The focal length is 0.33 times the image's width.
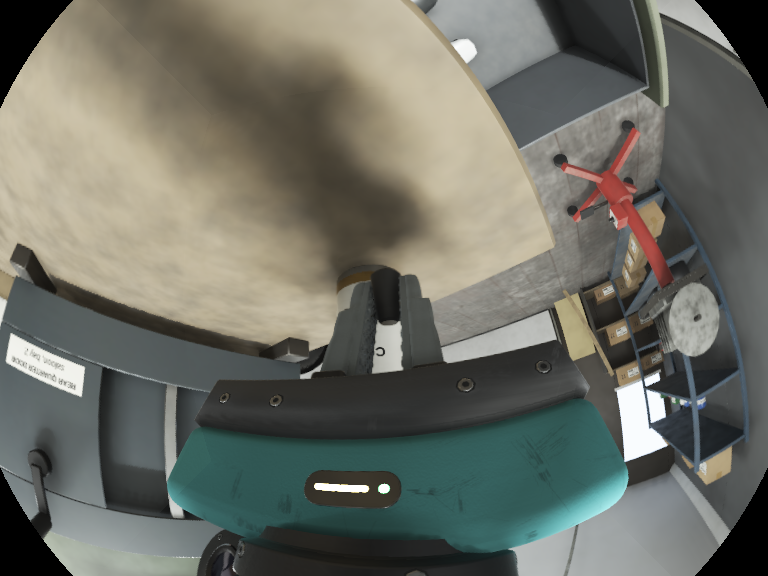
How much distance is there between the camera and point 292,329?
14.01 inches

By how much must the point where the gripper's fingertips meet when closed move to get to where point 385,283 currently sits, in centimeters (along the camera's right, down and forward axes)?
(-0.2, -0.5, -1.3)

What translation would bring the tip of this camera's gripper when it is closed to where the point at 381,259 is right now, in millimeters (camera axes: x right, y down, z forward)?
(-5, -27, 66)

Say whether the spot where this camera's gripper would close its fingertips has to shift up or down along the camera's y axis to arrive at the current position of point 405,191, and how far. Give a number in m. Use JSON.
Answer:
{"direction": "up", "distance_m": 0.063}

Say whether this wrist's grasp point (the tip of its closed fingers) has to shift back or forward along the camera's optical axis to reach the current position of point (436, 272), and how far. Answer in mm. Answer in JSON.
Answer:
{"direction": "forward", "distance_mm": 93}

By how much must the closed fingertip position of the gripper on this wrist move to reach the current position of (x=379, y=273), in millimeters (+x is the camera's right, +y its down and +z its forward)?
(-5, -11, -11)

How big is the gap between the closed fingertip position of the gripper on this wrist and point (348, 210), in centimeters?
6.1

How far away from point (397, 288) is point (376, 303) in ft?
0.05

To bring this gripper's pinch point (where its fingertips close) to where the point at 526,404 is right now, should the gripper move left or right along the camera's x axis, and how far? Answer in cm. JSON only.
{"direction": "right", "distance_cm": 2.9}

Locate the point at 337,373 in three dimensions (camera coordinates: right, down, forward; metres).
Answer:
(-0.016, 0.029, 0.081)

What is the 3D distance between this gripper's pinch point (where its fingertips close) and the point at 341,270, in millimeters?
88

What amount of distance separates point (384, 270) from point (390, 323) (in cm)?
2.9

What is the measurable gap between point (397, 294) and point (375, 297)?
0.040ft

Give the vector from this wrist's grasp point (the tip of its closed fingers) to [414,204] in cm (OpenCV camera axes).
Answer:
(1.8, -5.8, 1.1)

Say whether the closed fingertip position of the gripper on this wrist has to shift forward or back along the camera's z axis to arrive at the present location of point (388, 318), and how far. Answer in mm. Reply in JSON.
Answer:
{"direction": "back", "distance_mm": 20}

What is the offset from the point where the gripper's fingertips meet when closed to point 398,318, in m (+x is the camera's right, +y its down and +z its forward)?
(0.005, 0.013, -0.017)

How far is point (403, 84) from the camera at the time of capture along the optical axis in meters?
0.09

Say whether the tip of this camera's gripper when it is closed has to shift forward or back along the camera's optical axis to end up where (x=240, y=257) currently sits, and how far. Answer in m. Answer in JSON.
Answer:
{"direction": "forward", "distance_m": 0.040}

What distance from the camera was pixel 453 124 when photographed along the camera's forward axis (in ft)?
0.36

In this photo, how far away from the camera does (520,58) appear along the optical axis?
0.20 meters
